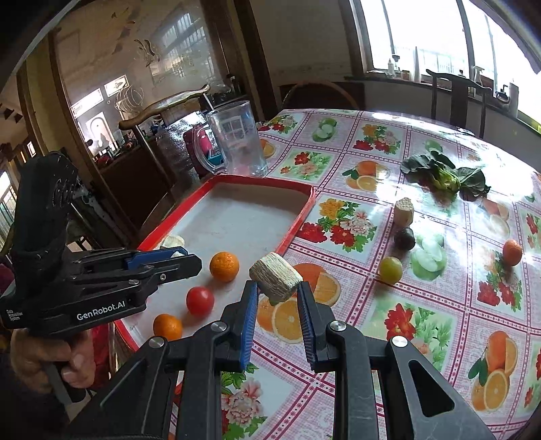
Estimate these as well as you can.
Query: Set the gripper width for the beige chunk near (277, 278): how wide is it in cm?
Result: ~3 centimeters
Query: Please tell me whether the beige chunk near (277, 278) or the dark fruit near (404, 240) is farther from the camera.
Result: the dark fruit
